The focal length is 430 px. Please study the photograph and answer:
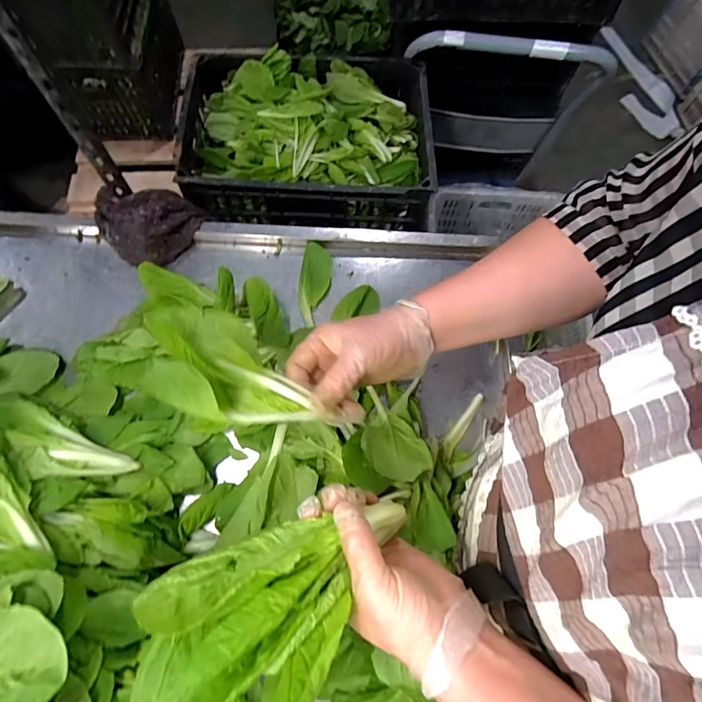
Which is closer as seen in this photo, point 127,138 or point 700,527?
point 700,527

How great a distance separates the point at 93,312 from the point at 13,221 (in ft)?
0.551

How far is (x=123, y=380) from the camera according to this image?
50.6cm

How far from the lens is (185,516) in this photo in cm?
46.0

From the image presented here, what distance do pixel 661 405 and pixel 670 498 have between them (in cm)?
4.1

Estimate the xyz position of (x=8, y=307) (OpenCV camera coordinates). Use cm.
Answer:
(-45.1, -5.7, 56.8)

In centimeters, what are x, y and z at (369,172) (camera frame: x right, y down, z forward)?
(3.4, -33.4, 80.6)

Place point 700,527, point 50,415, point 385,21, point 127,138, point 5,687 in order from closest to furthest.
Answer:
point 700,527
point 5,687
point 50,415
point 385,21
point 127,138

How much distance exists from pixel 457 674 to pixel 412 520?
161 mm

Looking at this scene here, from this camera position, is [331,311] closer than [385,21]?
Yes

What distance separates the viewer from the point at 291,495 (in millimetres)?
448

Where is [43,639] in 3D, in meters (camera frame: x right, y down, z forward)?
(-0.196, 0.184, 0.275)

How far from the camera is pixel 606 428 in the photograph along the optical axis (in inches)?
8.41

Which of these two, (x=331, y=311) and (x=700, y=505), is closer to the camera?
(x=700, y=505)

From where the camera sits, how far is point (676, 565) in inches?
7.25

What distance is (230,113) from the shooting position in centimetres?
81.4

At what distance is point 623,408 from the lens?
0.207 metres

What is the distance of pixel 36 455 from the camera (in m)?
0.423

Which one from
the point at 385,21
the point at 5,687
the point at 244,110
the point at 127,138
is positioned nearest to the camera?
the point at 5,687

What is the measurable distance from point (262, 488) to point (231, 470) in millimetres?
88

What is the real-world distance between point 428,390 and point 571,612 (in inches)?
12.29

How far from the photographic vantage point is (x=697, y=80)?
142.6 centimetres

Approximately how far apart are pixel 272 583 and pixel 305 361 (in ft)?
0.566
